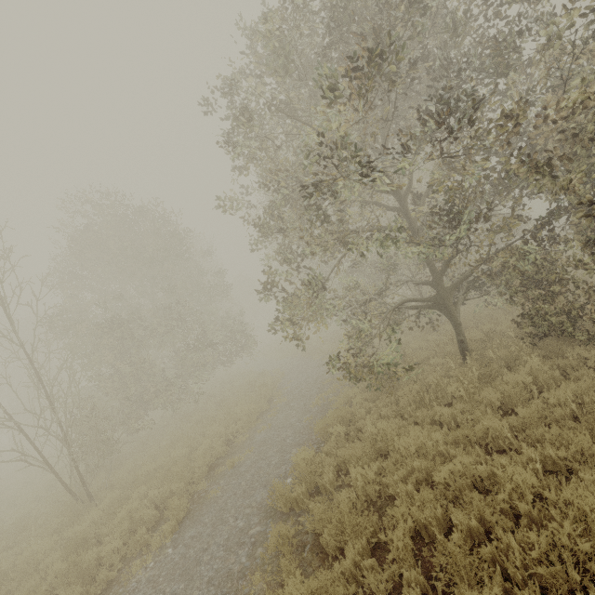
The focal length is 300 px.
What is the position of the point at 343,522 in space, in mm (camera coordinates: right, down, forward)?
(746, 3656, 4824)

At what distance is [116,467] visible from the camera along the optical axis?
12906 mm

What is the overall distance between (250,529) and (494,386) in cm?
637

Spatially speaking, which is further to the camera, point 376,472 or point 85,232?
point 85,232

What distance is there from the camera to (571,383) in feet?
18.3

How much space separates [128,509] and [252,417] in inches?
213

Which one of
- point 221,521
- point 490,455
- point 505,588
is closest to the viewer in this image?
point 505,588

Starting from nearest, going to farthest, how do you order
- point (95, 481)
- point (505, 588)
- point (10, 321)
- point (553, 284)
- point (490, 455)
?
point (505, 588) → point (490, 455) → point (553, 284) → point (10, 321) → point (95, 481)

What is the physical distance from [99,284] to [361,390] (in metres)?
16.9

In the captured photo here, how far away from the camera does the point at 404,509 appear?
14.8ft

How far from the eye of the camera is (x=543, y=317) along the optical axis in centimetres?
761

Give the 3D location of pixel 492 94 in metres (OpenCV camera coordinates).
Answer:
(3.08, -3.22, 4.71)

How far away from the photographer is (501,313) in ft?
37.8

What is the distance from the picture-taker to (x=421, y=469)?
5559 mm

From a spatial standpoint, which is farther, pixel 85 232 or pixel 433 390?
pixel 85 232

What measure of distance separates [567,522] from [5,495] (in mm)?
22202

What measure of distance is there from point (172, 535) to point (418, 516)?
590 cm

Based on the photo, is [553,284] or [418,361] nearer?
[553,284]

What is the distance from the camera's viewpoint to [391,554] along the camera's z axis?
3885mm

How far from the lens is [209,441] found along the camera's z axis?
10602 millimetres

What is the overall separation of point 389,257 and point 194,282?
15.4 m

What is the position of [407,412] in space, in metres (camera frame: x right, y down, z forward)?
(2.84, 2.96, 7.67)

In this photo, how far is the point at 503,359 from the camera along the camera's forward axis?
27.7 ft
